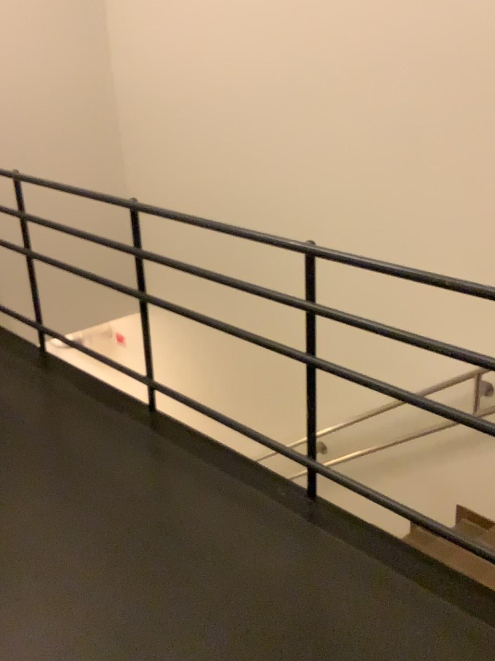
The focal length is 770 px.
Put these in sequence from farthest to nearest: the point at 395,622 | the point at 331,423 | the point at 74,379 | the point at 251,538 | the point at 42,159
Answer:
the point at 42,159, the point at 331,423, the point at 74,379, the point at 251,538, the point at 395,622

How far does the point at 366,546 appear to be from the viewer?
2.35 m

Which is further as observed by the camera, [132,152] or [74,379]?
[132,152]

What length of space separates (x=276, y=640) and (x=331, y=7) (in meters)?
2.70

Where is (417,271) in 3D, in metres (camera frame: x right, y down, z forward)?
(0.46, -0.16, 2.06)

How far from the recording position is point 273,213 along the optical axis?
413cm

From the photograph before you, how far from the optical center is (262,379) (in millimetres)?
4809

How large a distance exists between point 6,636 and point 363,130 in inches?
99.8

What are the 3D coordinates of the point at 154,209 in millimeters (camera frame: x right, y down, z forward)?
(-339, -438, 2840)

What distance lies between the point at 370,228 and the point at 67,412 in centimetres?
162

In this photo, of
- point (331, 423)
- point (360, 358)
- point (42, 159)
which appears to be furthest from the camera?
point (42, 159)

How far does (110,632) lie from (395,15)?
8.56 feet

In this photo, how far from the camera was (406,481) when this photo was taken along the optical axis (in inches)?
157

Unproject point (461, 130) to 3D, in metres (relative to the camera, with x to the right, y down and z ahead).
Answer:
(0.87, -0.82, 3.14)

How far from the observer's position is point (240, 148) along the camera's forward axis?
419 centimetres

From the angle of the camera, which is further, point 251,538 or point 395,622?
point 251,538

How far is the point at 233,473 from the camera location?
9.11 ft

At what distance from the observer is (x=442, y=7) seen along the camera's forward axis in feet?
10.00

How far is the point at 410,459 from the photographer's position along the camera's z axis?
3.92 m

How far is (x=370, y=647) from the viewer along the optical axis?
1963 millimetres

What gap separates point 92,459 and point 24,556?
579 millimetres

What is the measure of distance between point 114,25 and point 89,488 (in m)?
3.12

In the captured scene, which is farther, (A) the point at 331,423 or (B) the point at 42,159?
(B) the point at 42,159
